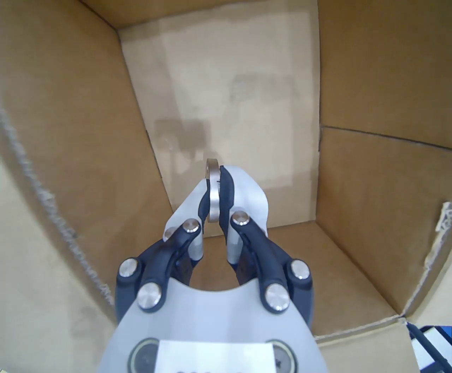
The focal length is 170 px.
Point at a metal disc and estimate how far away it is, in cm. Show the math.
Position in the image: (213, 192)
Edges: (212, 159), (212, 222)
Span in the image = 222 - 159 = 63 px
Physical span: about 4.6 cm
Distance from the camera = focal length * physical span / span in the image = 170 * 4.6 / 63 = 12.4 cm
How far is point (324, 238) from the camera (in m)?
0.230
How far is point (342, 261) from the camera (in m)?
0.190
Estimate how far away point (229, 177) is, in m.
0.109
